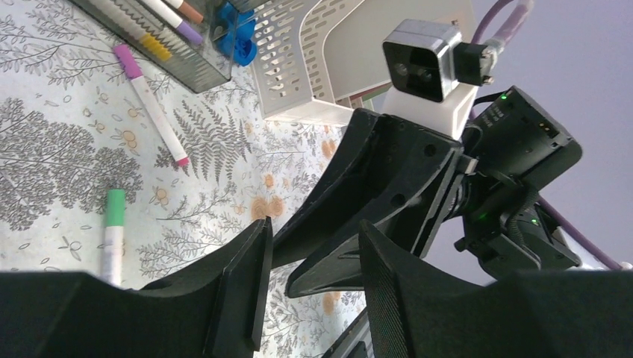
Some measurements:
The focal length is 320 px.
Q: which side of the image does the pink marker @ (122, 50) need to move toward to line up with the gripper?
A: Right
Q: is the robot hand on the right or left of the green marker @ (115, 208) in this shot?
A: Right
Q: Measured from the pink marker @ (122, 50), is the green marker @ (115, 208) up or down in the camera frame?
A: Down
